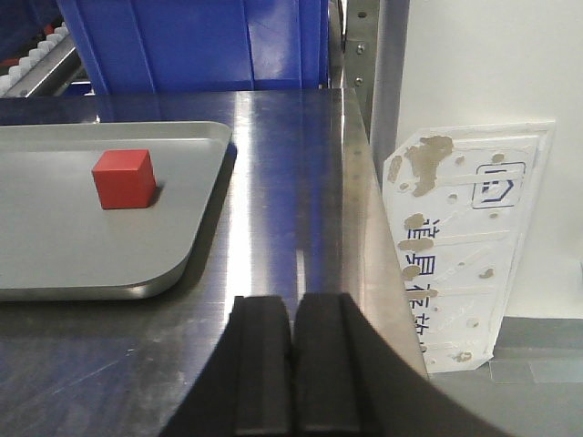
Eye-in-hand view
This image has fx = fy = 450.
Which lies at a shorter distance from the camera: the worn white placard near (464, 245) or the point at (453, 345)? Answer in JSON.
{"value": "worn white placard near (464, 245)"}

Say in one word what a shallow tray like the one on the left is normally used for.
Carrying

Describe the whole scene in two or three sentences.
A shiny metal surface holds a shallow grey tray with a small red block in it. To the right is a white panel with brown worn patches and dark markings, and a blue structure is in the background. Dark gripper fingers are visible at the bottom edge.

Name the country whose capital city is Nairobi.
Kenya

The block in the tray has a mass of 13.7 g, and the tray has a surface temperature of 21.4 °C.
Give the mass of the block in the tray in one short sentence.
The block has a mass of 13.7 g.

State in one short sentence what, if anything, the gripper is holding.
The gripper does not appear to be holding anything.

